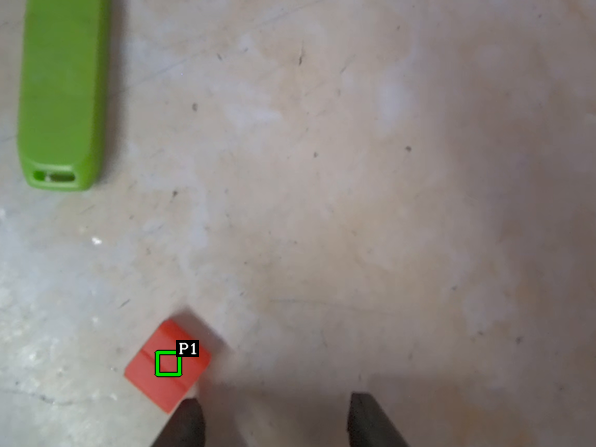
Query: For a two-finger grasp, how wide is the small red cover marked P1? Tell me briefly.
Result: roughly 1.7 cm
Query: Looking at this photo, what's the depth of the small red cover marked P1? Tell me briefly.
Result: About 9.3 cm.
